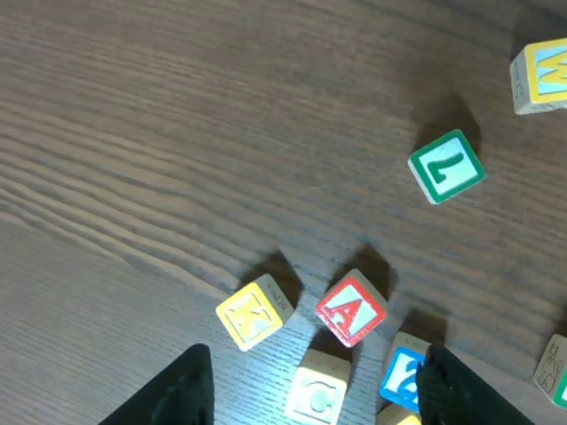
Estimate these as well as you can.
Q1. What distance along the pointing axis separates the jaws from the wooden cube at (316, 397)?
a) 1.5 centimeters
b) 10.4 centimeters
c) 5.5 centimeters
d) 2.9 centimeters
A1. b

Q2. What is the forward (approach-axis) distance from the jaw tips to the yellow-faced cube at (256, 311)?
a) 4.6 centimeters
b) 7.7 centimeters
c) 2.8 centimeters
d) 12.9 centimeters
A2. d

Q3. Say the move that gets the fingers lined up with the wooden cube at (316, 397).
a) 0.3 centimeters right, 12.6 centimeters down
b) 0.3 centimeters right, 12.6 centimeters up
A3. a

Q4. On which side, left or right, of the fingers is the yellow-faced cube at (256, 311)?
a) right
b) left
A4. b

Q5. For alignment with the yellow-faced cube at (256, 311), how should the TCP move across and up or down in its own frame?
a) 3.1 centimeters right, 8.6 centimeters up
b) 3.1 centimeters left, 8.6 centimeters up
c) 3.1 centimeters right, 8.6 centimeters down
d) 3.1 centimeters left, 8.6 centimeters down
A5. d

